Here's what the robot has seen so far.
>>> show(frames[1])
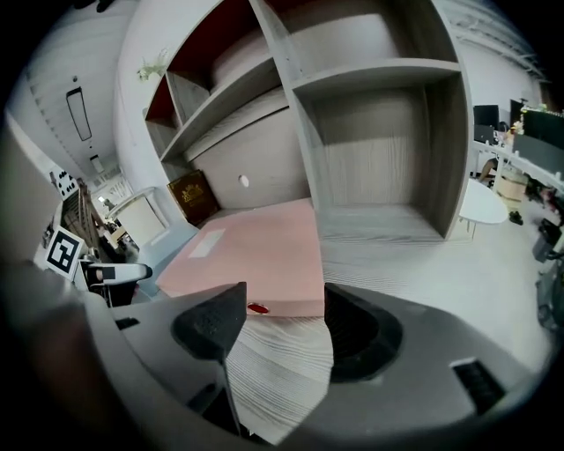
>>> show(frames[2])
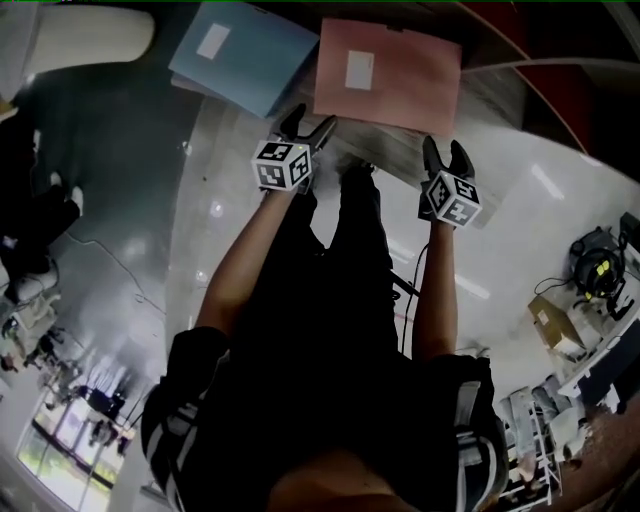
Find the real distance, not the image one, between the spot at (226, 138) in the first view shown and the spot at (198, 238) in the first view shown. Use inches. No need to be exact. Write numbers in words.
Thirteen inches
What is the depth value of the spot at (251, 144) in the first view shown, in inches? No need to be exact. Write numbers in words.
Fifteen inches
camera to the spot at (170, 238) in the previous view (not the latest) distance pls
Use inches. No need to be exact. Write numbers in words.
Fifteen inches
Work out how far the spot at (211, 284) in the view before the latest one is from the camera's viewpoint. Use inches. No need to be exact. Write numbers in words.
Five inches
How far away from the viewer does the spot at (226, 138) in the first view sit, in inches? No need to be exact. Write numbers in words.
Fifteen inches
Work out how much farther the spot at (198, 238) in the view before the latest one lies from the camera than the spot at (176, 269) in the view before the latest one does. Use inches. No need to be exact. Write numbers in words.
Three inches
